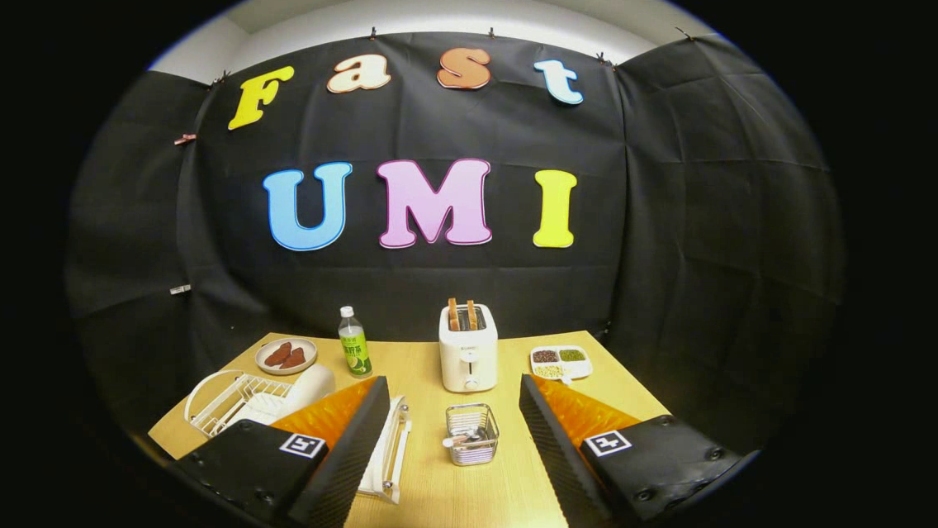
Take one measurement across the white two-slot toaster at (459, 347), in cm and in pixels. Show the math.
Physical size: about 11.4 cm
Edges: (439, 349), (496, 346)
Apparent size = sqrt((496 - 439)^2 + (349 - 346)^2) = 57 px
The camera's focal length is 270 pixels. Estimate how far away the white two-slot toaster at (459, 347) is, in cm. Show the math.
Depth = focal length * physical size / apparent size = 270 * 11.4 / 57 = 54.0 cm
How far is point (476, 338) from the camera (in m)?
0.524
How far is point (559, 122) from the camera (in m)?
0.777
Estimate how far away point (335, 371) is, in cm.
61.1
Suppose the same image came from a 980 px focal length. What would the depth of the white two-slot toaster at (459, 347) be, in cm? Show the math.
Depth = focal length * physical size / apparent size = 980 * 11.4 / 57 = 196.0 cm
